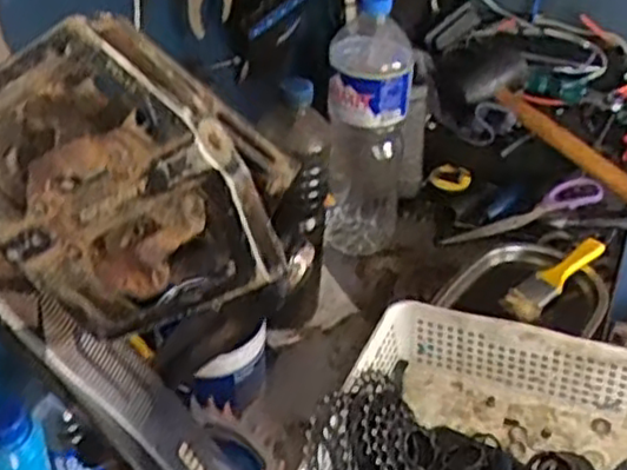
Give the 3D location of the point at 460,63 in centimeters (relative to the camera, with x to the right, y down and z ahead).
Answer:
(21.1, -24.8, 113.6)

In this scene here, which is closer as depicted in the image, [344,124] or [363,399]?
[363,399]

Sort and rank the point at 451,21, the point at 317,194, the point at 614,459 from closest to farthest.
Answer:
the point at 614,459, the point at 317,194, the point at 451,21

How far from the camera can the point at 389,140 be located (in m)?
0.86

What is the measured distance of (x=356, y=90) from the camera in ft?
2.66

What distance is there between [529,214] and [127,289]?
75.2cm

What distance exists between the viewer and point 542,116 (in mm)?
1023

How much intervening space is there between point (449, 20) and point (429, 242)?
39.0cm

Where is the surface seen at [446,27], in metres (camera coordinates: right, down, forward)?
(0.201, -0.314, 1.194)

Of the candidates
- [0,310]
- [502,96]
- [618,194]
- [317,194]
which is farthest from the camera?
[502,96]

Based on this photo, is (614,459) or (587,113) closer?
(614,459)

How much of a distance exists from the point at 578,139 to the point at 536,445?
445 millimetres

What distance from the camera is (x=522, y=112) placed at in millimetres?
1043

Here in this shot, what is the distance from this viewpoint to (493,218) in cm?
96.2

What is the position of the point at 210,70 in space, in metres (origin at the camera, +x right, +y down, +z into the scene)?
(-0.099, -0.158, 0.762)

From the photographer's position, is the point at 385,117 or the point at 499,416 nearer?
the point at 499,416

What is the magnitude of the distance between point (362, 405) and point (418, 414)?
9.2 cm

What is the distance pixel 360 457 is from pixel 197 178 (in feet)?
1.54

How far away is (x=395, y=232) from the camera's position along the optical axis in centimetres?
100.6

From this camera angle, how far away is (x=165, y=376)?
0.34 meters

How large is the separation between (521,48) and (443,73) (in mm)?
175

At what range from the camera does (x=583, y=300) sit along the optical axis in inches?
35.23

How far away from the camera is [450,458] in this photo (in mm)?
689
